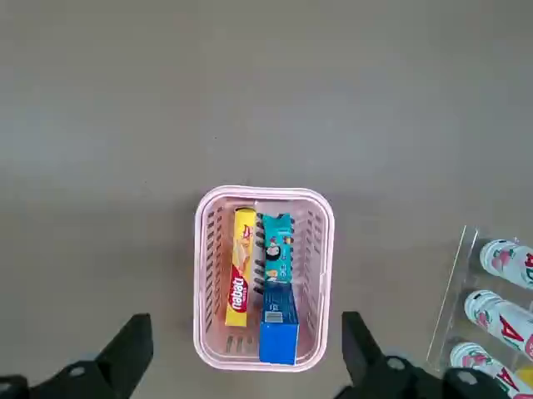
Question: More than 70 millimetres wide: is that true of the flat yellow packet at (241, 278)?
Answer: Nope

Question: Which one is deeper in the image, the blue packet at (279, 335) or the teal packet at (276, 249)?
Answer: teal packet

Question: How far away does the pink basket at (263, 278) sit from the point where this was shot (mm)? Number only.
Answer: 625

